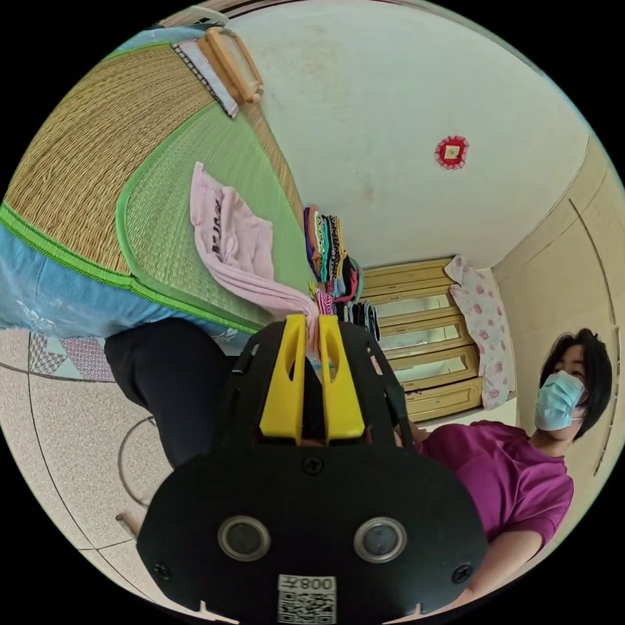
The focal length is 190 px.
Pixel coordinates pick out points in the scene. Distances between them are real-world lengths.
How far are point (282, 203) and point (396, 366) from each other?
2.279 meters

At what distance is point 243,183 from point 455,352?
288.4 cm

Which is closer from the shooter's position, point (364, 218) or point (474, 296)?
point (364, 218)

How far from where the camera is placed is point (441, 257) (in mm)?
2483

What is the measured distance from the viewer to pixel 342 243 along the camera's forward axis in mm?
1440

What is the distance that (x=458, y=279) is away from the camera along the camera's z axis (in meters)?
2.280

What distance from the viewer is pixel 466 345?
2104 millimetres

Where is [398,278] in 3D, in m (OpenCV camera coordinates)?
(1.234, -0.494, 2.565)

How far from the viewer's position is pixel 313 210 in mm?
1505

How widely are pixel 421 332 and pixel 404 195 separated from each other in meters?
1.744

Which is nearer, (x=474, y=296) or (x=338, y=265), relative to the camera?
(x=338, y=265)

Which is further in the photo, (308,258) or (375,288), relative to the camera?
(375,288)

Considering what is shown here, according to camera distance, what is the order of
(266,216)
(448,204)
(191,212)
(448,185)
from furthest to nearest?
(448,204)
(448,185)
(266,216)
(191,212)

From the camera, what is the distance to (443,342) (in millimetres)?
2226

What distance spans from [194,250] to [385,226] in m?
2.051

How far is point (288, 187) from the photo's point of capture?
3.641 feet

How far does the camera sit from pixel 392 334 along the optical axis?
2436mm

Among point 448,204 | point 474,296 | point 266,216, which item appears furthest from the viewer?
point 474,296

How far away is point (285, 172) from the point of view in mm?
1068

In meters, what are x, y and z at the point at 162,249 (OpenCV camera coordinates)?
(-0.238, -0.103, 0.236)

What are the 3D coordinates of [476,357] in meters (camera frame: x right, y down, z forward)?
(2.273, 0.594, 1.999)

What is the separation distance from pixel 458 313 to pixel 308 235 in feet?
7.565

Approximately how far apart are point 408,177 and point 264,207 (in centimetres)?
131.8
